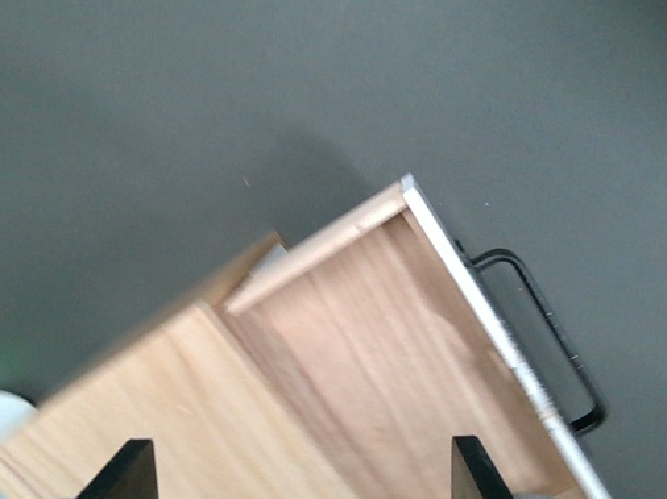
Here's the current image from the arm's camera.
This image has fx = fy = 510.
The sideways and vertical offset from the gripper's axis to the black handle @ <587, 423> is 200 mm right and 68 mm down.
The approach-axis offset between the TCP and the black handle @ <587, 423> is 218 mm.
